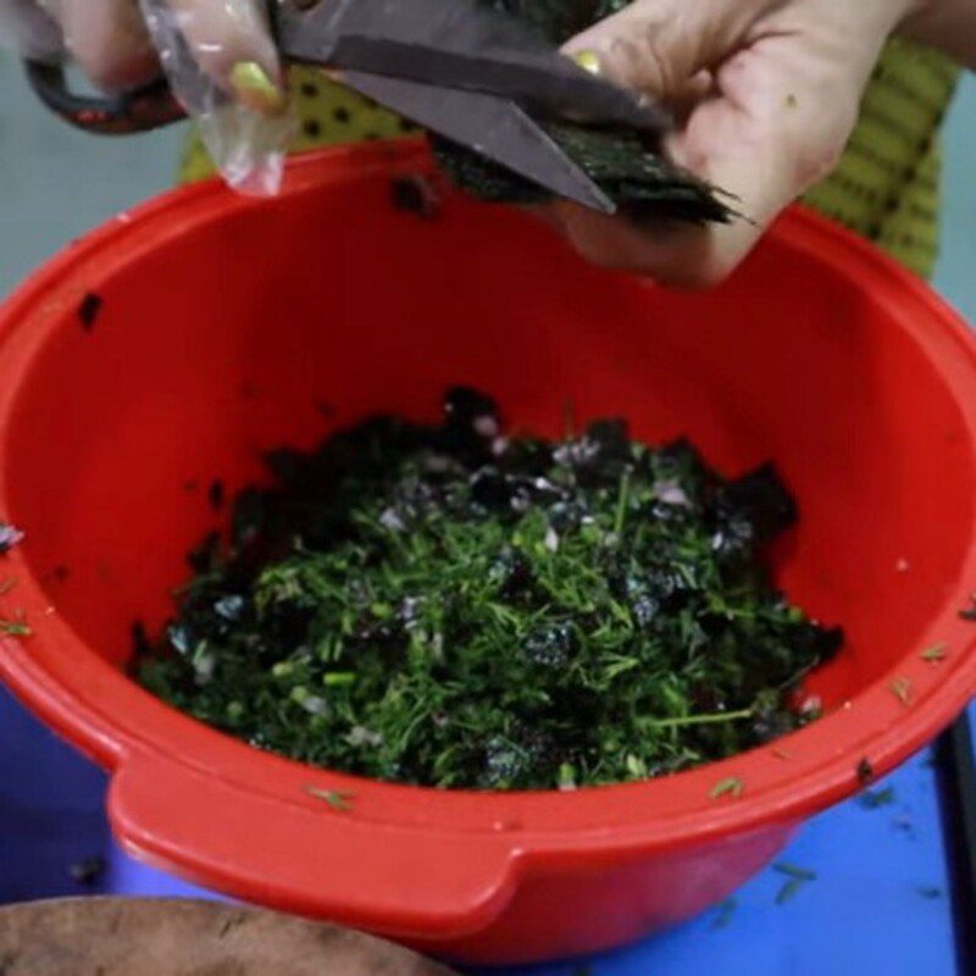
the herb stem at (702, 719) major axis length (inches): 1.3
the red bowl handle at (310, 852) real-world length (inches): 4.1
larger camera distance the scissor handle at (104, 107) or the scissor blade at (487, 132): scissor handle
